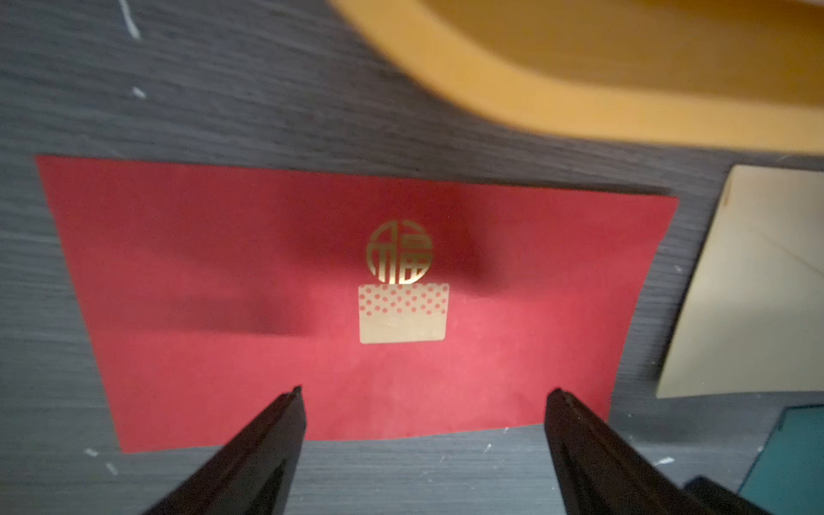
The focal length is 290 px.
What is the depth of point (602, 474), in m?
0.069
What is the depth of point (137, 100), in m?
0.084
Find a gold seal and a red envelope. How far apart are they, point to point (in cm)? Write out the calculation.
Gold seal: at (387, 247), depth ≈ 10.7 cm
Red envelope: at (219, 269), depth ≈ 10.2 cm
Offset across the image ≈ 6.0 cm
Depth offset = 10.7 - 10.2 = 0.5 cm
Straight-line distance = √(offset across the image² + depth offset²) = √(6.0² + 0.5²) = 6.0 cm
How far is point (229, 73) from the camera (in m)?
0.084
